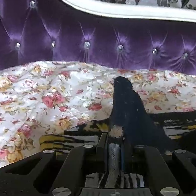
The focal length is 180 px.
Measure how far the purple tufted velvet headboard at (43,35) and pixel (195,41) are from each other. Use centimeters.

That's roughly 42.3 centimeters.

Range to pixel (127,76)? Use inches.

Pixel (127,76) sits about 16.8 inches away.

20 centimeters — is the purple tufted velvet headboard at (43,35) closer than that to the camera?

Nope.

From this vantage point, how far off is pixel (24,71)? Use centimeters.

It's about 40.0 centimeters away.

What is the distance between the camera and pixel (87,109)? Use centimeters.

Maybe 30.5 centimeters.

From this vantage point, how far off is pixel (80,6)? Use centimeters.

Estimated at 45.6 centimeters.

